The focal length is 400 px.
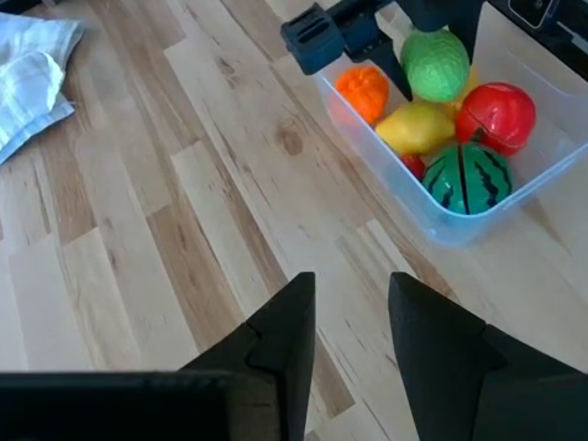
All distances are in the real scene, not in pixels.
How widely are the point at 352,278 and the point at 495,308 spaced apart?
0.107 metres

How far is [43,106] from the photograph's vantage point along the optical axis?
0.440 meters

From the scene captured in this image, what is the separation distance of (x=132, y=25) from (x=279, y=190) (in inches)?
12.27

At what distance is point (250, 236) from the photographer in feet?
1.127

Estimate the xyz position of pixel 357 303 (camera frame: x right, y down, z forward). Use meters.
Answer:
(0.049, 0.063, 0.301)

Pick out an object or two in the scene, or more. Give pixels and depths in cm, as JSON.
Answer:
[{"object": "open tupperware", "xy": [567, 137], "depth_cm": 31.4}]

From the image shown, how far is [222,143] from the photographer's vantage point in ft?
1.283

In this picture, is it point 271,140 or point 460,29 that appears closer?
point 460,29

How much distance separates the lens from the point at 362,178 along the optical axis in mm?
342

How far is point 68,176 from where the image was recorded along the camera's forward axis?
0.417m

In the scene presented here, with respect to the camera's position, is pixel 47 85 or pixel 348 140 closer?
pixel 348 140

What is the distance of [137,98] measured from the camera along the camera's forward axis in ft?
1.455

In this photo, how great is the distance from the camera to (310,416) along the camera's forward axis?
0.906 ft

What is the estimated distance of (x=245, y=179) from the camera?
1.208 feet

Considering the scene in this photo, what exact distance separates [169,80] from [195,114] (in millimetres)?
63

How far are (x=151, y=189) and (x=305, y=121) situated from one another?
0.523 feet

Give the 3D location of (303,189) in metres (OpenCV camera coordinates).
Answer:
(0.009, -0.027, 0.351)

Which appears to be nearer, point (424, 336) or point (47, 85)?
point (424, 336)
